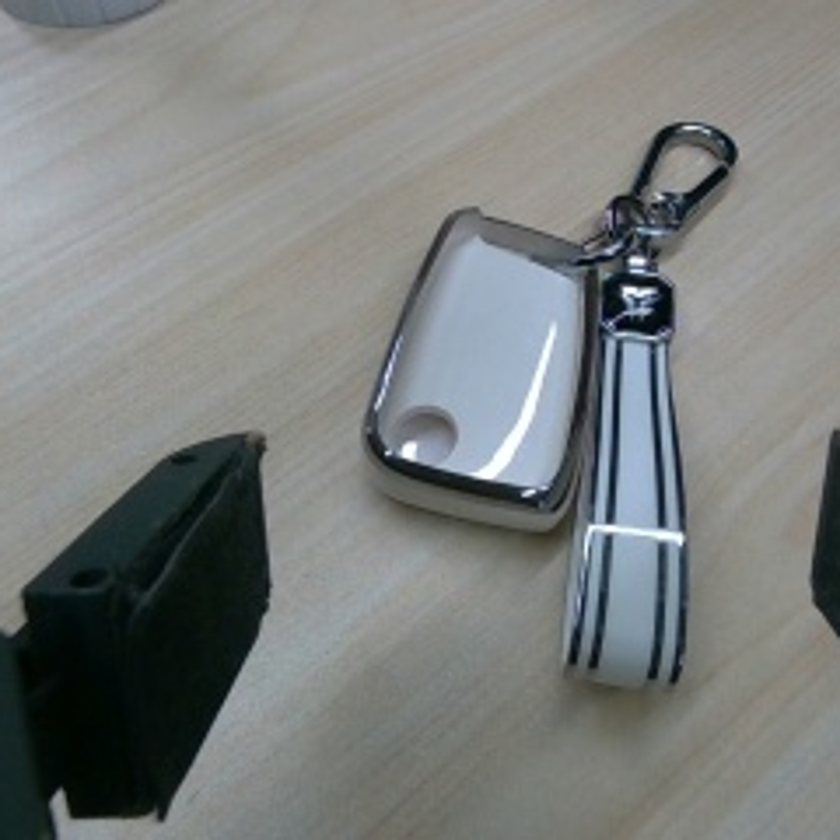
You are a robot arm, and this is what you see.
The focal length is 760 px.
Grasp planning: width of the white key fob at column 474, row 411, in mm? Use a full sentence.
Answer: To fit around the white key fob at column 474, row 411, the fingers should spread 41 mm.
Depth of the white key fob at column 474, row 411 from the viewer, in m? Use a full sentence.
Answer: Relative to the camera, the white key fob at column 474, row 411 sits at a depth of 0.146 m.
